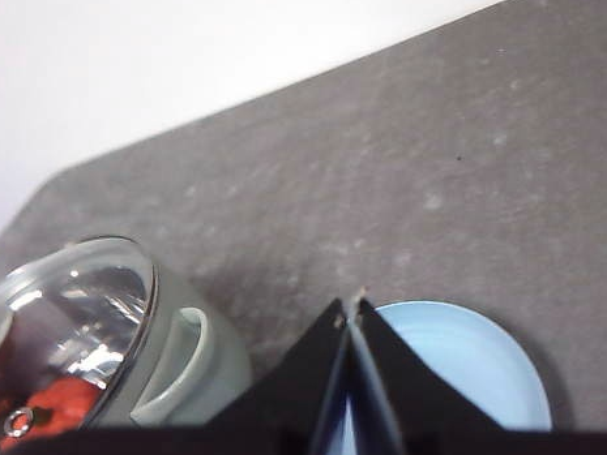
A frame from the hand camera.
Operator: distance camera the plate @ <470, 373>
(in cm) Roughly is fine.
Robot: 38 centimetres
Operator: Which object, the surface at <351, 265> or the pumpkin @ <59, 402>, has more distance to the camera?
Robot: the surface at <351, 265>
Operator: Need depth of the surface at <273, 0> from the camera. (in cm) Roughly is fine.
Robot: 77 centimetres
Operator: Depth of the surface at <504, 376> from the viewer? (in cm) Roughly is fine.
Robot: 36 centimetres
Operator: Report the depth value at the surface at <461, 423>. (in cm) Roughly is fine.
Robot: 8 centimetres
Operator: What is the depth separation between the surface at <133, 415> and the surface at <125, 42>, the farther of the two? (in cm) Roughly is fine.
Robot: 54 centimetres
